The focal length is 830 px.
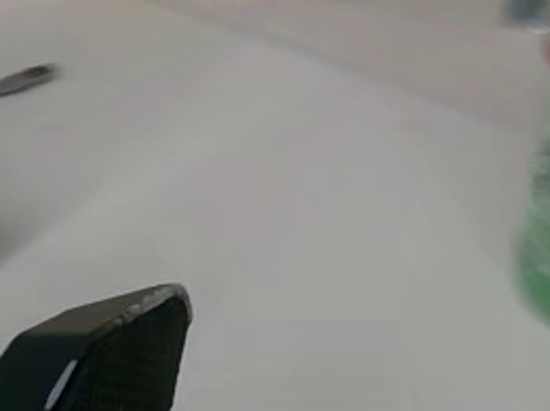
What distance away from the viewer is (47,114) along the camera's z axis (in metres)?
0.394

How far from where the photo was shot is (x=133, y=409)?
83 millimetres

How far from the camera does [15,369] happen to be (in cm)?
7.2

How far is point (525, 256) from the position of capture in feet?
0.870

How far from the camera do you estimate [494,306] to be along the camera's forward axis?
0.281 m

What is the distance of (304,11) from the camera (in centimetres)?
45.0

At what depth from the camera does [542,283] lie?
0.261 m

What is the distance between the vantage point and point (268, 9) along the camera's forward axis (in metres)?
0.455

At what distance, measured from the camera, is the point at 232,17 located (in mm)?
451

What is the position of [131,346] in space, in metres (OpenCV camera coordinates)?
(-0.014, 0.014, 0.082)
